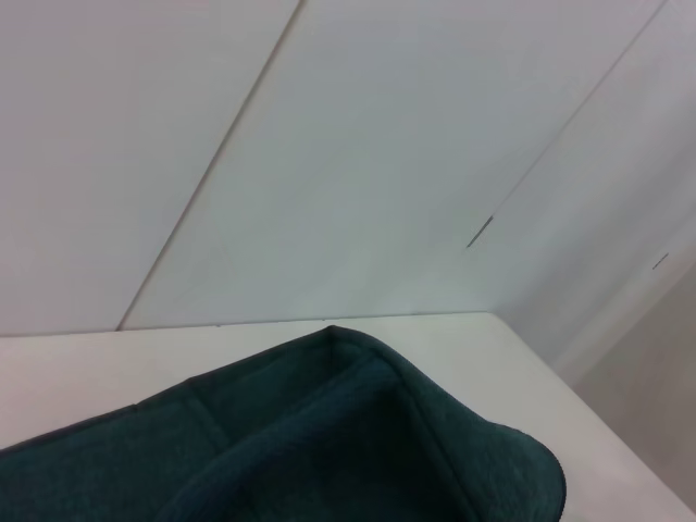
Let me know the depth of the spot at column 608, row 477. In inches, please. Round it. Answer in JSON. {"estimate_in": 29}
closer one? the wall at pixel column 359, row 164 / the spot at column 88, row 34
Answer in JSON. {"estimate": "spot at column 88, row 34"}
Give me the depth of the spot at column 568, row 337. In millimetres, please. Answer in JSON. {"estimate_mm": 1304}
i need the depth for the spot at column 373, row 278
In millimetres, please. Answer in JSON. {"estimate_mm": 634}
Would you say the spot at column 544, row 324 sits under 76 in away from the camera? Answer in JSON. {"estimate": true}
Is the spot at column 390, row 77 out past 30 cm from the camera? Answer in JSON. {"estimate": true}
